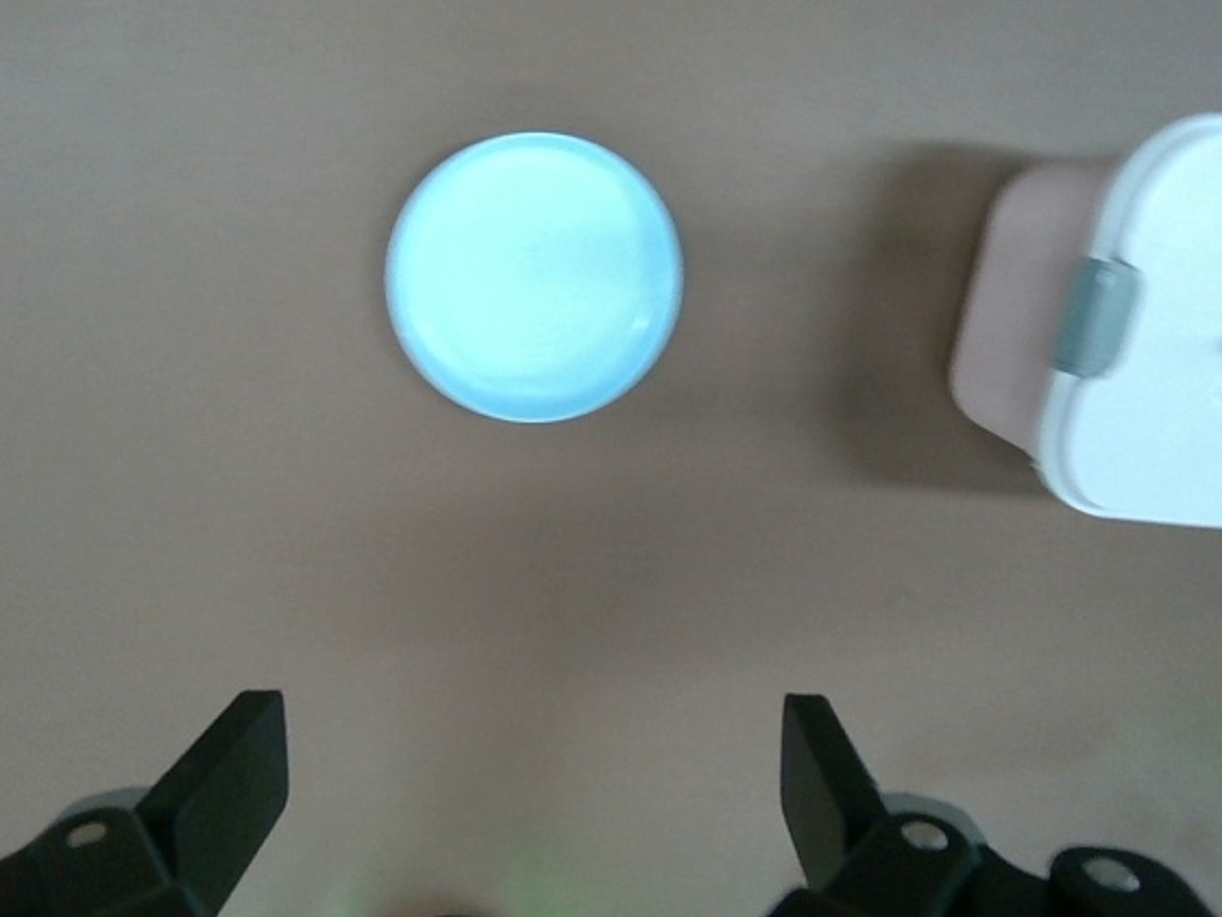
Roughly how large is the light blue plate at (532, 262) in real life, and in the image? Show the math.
Physical size ≈ 19.1 cm
Edges: (386, 277), (680, 277)
Size in pixels = 680 - 386 = 294 px
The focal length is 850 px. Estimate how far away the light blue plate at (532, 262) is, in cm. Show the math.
Distance = focal length × physical size / size in pixels = 850 × 19.1 / 294 = 55.2 cm
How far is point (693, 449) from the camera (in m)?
0.618
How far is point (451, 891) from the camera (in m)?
0.689
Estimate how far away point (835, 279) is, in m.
0.602
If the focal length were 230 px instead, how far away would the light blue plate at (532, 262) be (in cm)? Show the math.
Distance = focal length × physical size / size in pixels = 230 × 19.1 / 294 = 14.9 cm
